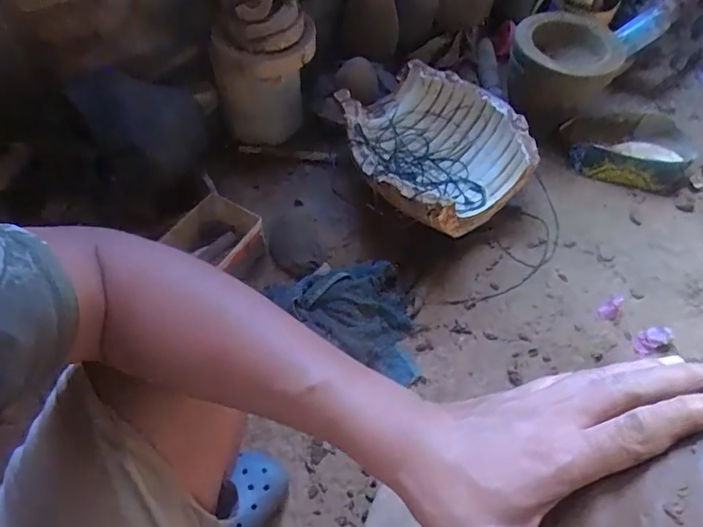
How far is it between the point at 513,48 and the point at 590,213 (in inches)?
15.94

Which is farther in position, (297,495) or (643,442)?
(297,495)

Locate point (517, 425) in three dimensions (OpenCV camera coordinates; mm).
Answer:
(90, 88, 291)

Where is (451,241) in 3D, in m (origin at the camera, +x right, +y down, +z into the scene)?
(0.188, -0.042, 1.008)

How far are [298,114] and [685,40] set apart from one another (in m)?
0.904

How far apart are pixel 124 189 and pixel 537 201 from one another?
2.606 feet

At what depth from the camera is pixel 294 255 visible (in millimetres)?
1000

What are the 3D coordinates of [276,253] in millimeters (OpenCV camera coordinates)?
(-144, -20, 997)

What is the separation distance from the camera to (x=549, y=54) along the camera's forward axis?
119.5 centimetres

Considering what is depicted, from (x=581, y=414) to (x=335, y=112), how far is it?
0.887 meters

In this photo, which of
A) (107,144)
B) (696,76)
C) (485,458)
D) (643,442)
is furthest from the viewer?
(696,76)

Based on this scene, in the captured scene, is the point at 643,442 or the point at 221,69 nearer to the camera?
the point at 643,442

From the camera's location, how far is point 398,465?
0.969ft

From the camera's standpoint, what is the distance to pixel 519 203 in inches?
41.49

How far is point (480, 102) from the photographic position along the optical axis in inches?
40.39

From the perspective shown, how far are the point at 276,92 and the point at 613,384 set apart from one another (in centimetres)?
90.4

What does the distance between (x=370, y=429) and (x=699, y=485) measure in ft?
0.509

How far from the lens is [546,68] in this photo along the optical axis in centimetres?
120.2

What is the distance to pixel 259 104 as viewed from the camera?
1090mm

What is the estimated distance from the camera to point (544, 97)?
123.5 cm

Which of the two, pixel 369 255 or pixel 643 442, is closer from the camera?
pixel 643 442

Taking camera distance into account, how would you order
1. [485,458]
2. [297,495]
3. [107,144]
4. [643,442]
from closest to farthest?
[643,442] < [485,458] < [297,495] < [107,144]

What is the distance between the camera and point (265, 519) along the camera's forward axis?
73.2cm
